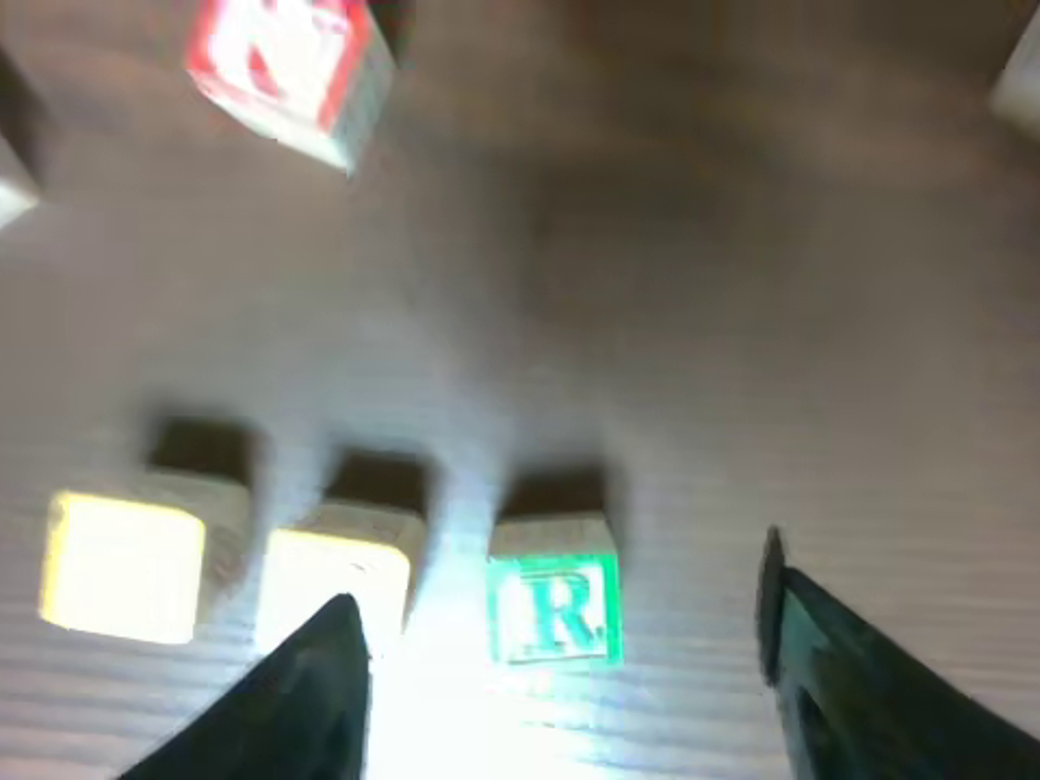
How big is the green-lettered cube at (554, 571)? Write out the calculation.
Real span ≈ 3.5 cm
Endpoints: (553, 519), (556, 664)
Apparent span = √((556 − 553)² + (664 − 519)²) = 145 px
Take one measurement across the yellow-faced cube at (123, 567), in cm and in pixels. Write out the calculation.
Real span ≈ 3.1 cm
Endpoints: (113, 636), (133, 501)
Apparent span = √((133 − 113)² + (636 − 501)²) = 136 px
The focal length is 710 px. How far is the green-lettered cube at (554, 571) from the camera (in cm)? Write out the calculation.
Distance from the camera = focal length × real span / apparent span = 710 × 3.5 / 145 = 17.1 cm
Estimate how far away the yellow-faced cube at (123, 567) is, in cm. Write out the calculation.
Distance from the camera = focal length × real span / apparent span = 710 × 3.1 / 136 = 16.2 cm
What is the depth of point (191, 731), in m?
0.062
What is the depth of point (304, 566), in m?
0.156
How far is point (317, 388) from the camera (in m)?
0.183
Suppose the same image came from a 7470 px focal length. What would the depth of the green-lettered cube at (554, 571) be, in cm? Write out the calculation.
Distance from the camera = focal length × real span / apparent span = 7470 × 3.5 / 145 = 180.3 cm
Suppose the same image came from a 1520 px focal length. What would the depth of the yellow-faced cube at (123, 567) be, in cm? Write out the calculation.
Distance from the camera = focal length × real span / apparent span = 1520 × 3.1 / 136 = 34.6 cm
